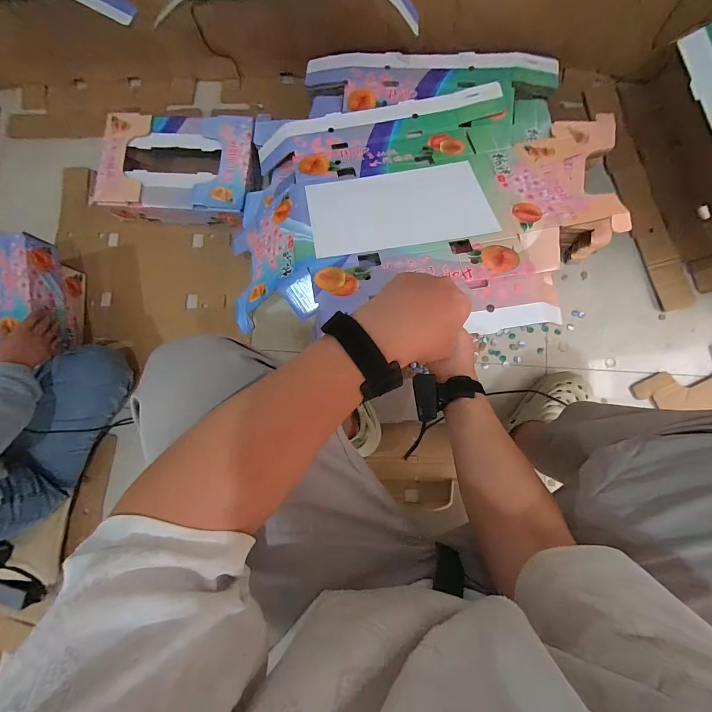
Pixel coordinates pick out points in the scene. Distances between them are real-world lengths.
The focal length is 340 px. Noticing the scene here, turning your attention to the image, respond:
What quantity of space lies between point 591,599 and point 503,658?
9.1 centimetres

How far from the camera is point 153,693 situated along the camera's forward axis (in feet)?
0.587

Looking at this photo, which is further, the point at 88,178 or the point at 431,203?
the point at 88,178

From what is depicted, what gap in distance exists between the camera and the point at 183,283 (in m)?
0.944

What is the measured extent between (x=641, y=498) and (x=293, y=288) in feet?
1.845

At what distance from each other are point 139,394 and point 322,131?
30.17 inches

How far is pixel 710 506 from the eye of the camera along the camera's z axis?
29.6 centimetres

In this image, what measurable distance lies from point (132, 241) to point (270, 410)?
1012mm

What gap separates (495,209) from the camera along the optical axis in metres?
0.679

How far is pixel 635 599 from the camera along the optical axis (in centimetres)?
25.8

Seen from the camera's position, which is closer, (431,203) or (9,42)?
(431,203)

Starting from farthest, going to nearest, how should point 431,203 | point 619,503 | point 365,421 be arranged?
point 365,421, point 431,203, point 619,503

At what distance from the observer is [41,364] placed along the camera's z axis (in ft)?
2.592

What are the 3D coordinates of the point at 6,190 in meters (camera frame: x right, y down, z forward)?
(-1.119, -0.529, 1.073)

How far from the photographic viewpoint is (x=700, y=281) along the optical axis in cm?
87.6

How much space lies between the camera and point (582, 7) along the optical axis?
831mm

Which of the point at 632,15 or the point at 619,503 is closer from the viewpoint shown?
the point at 619,503

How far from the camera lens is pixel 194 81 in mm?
1011

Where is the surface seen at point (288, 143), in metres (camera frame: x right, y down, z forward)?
(-0.158, -0.500, 0.788)

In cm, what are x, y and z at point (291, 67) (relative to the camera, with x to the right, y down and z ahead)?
(-19.2, -86.8, 100.7)

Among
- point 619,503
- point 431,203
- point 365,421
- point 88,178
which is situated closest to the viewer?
point 619,503

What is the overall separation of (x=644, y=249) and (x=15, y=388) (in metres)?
1.520

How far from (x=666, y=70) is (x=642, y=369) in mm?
761
